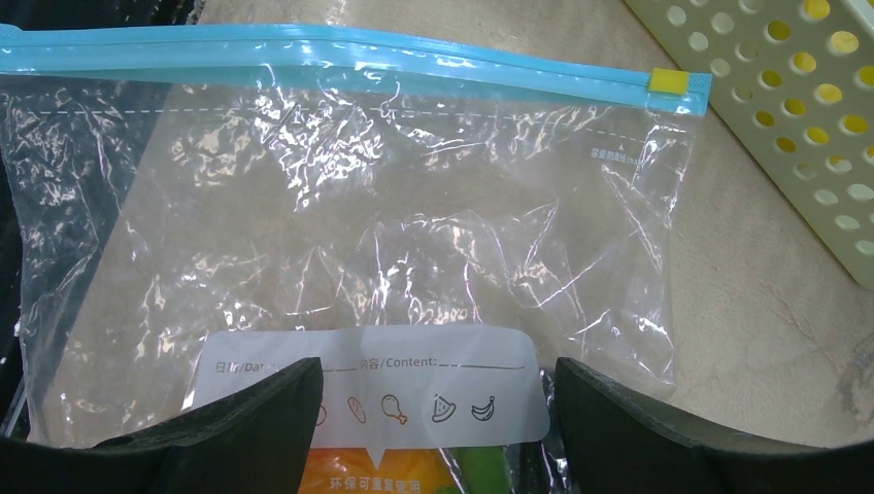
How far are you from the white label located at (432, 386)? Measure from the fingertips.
roughly 0.8cm
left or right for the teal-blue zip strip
Left, judging by the image.
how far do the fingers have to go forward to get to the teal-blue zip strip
7.6cm.
